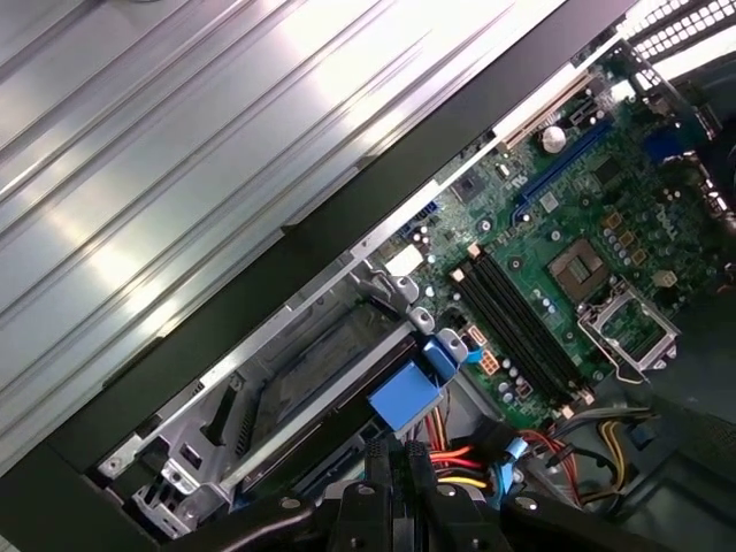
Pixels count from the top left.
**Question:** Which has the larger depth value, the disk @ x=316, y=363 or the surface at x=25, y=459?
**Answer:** the disk @ x=316, y=363

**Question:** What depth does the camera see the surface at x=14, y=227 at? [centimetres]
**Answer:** approx. 31.4 cm

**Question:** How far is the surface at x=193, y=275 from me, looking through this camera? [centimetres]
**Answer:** approx. 33.8 cm

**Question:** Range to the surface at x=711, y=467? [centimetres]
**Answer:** approx. 35.4 cm

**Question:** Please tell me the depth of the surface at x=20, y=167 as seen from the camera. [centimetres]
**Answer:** approx. 31.1 cm

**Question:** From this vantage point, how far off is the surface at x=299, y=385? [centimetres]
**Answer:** approx. 27.1 cm

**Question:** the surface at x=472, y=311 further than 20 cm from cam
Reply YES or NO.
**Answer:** YES

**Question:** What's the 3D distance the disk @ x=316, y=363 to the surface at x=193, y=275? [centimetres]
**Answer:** approx. 12.5 cm

